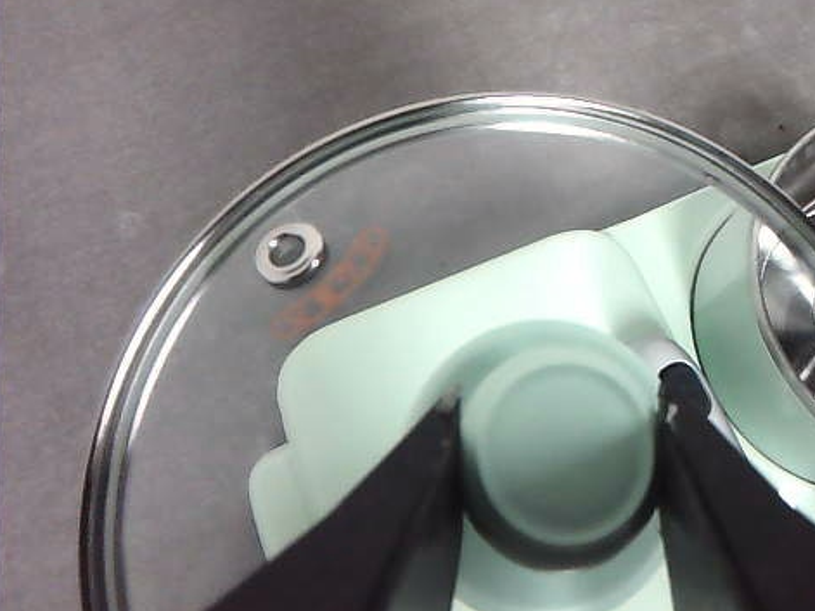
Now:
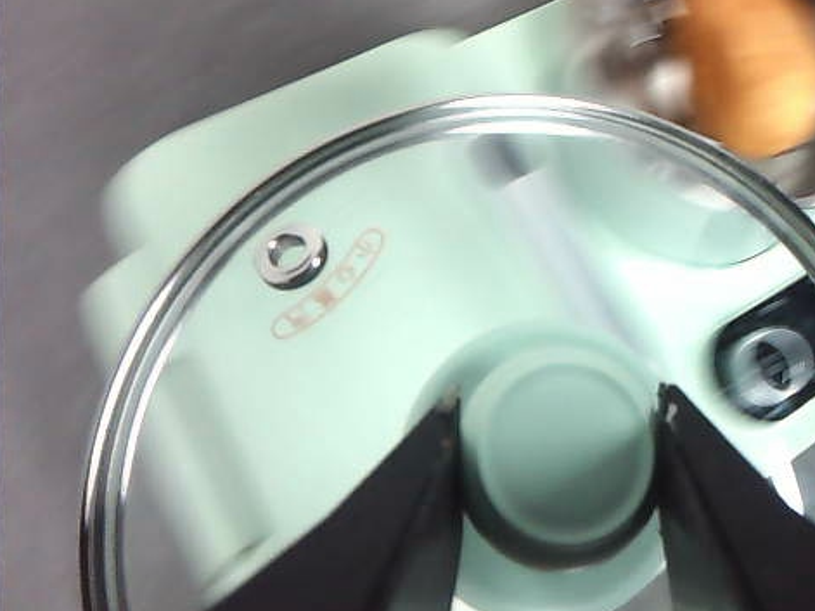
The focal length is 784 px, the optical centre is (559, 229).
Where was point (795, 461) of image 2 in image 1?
out of view
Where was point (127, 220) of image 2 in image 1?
[281, 408]
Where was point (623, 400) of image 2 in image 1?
moved
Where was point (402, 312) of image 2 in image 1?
hidden
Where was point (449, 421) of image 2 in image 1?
on the gripper
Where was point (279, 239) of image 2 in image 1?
hidden
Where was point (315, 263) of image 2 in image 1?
hidden
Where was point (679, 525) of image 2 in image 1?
on the gripper
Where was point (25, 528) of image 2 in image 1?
out of view
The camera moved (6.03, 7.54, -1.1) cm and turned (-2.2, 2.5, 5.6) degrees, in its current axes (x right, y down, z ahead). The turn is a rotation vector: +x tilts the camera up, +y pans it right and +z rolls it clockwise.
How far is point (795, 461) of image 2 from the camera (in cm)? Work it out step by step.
In image 1: out of view, so can't triangulate
Estimated depth ≈ 42.0 cm
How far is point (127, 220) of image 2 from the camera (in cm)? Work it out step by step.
In image 1: (281, 408)
Lens distortion: small
With the camera's turn undone = (281, 408) rotated by (2.2, -2.5, -5.6) degrees = (262, 407)
Shift in y = 407 - 220 = 187 px
Pixels from centre = 407 - 229 = 178 px
Depth = (focal length * move down - pixels from centre * move ahead) / shift = (784 * 7.54 - 178 * (-1.1)) / 187 = (5911.36 - (-195.8)) / 187 = 6107.16 / 187 = 32.7 cm
